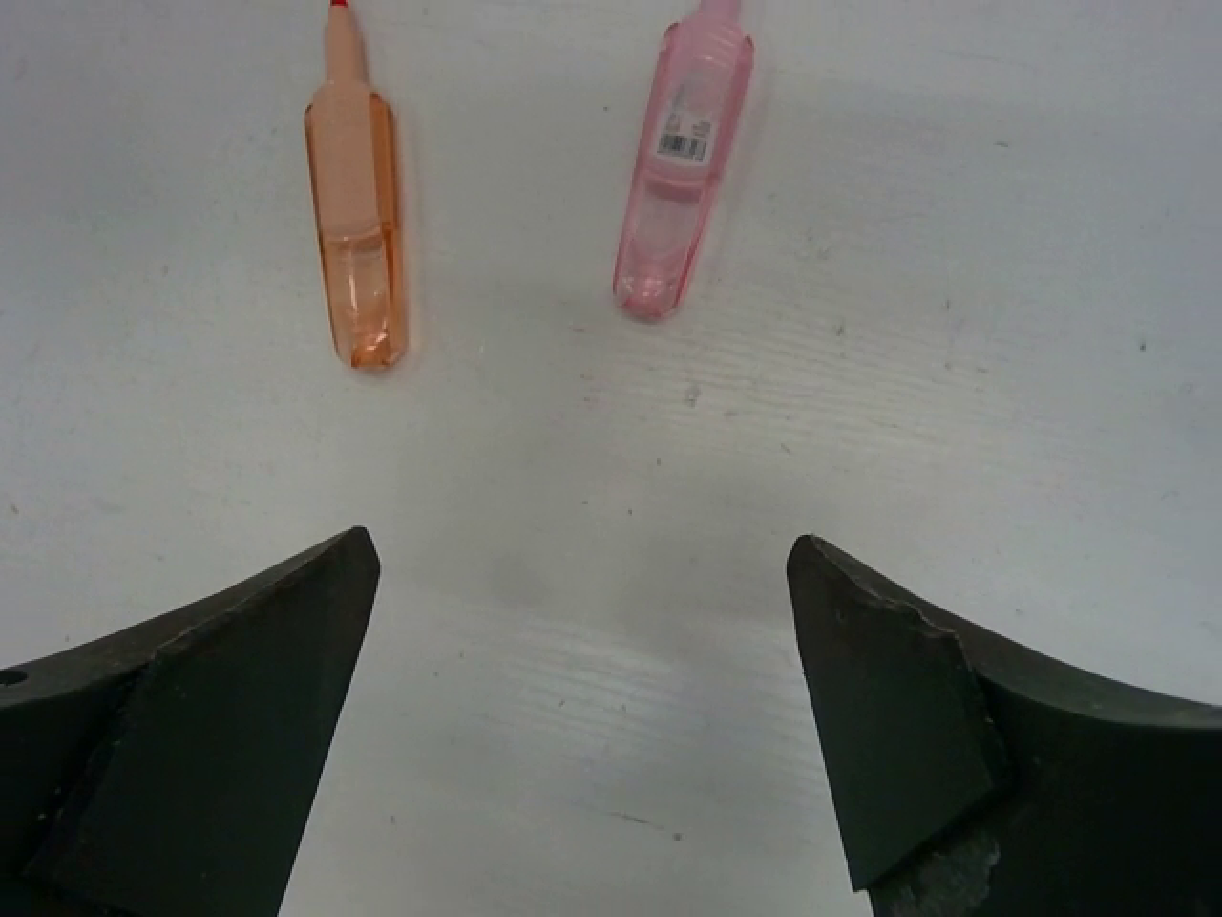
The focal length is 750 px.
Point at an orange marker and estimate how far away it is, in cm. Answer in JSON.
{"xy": [350, 125], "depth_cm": 22.5}
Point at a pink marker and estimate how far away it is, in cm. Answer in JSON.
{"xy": [707, 58], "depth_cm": 21.5}
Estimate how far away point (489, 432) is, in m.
0.232
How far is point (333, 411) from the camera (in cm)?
23.9
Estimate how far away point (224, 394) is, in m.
0.245
